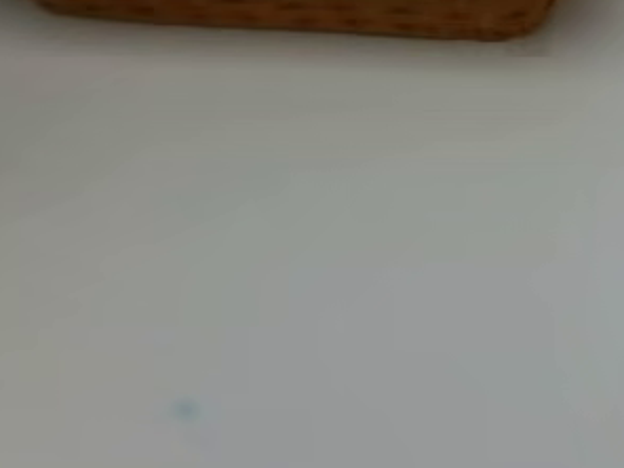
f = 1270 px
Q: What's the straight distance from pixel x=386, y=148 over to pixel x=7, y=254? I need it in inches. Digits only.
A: 6.0
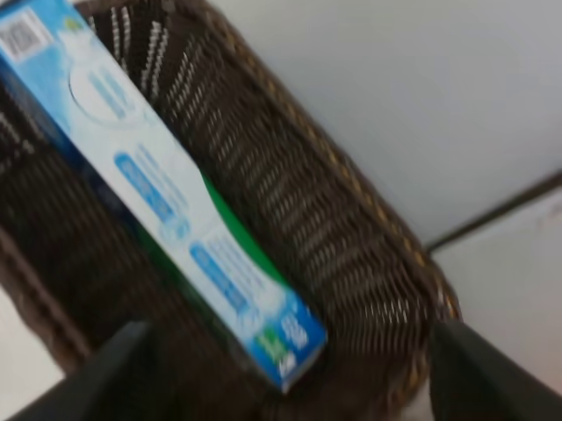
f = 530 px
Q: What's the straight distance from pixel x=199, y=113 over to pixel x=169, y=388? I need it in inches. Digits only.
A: 7.2
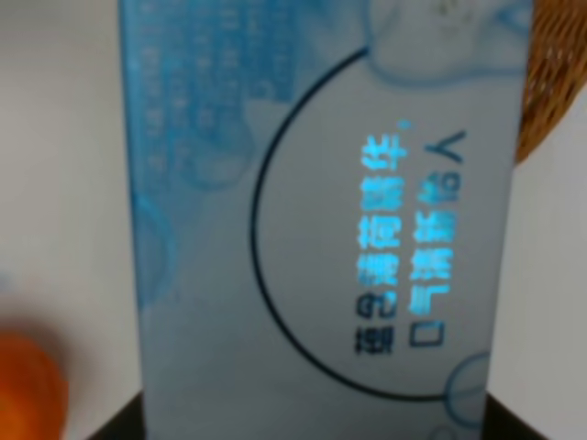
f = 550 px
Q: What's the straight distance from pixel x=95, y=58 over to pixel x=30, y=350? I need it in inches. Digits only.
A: 5.3
